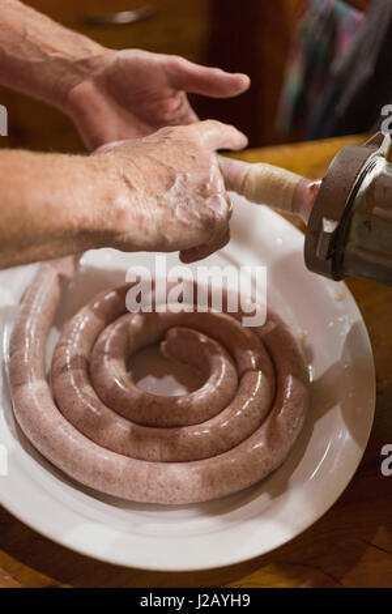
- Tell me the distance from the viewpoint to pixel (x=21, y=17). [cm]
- 92.2 cm
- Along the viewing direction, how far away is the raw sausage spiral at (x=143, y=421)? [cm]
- 75.1 cm
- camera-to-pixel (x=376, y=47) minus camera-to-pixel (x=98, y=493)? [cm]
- 36.7 cm
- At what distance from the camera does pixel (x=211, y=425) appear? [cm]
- 73.7 cm
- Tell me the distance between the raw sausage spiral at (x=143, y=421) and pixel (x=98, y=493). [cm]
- 6.7 cm
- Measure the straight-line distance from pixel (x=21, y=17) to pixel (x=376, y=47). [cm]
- 40.2 cm
